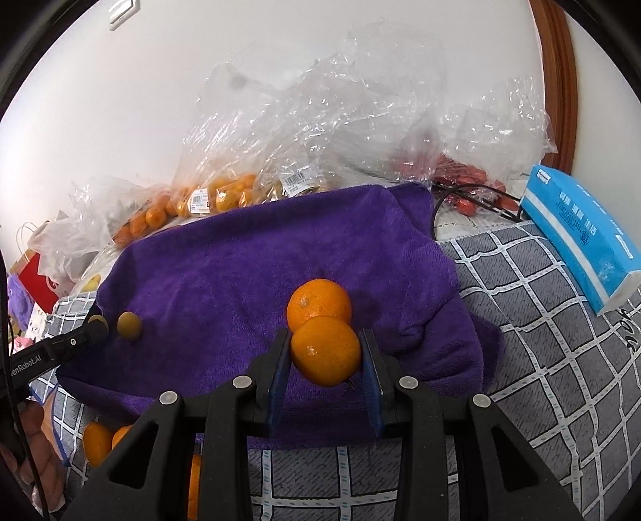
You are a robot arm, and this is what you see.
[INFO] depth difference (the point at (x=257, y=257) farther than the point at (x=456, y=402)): 16.4 centimeters
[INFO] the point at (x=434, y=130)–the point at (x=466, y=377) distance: 22.9 centimeters
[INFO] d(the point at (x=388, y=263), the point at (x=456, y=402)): 13.2 centimeters
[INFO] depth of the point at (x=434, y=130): 20.5 centimeters
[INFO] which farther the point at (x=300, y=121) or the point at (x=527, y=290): the point at (x=300, y=121)
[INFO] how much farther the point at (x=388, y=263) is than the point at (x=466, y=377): 9.8 centimeters
